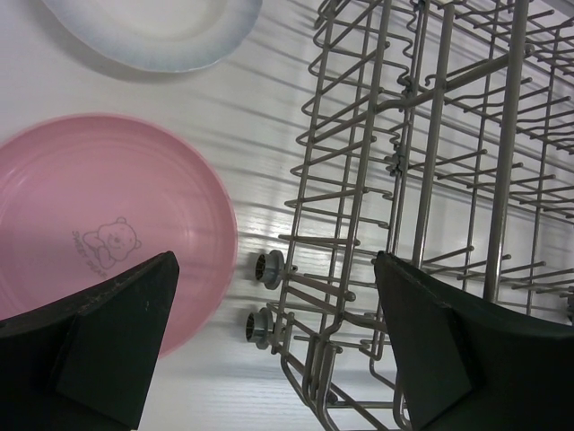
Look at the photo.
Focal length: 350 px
1. Judging by depth only, is the spot at (144, 347) nearer to the viewer than the pink plate at (99, 224)? Return a boolean.
True
2. Find the distance between the spot at (144, 347) and the pink plate at (99, 224). Give it in m. Round it.
0.20
3. Now find how far the spot at (148, 16) is from the spot at (4, 112). Give it in m. Round it.
0.14
4. distance from the spot at (17, 49) to the spot at (186, 98)? Give it in m. Round it.
0.13
5. Camera-to-spot at (186, 98) range? Give it in m. Round it.
0.32
6. How far from the camera would you say the spot at (17, 49) is? Give it in m. Round it.
0.27
7. So which is further, the spot at (4, 112) or the spot at (148, 16)?
spot at (148, 16)
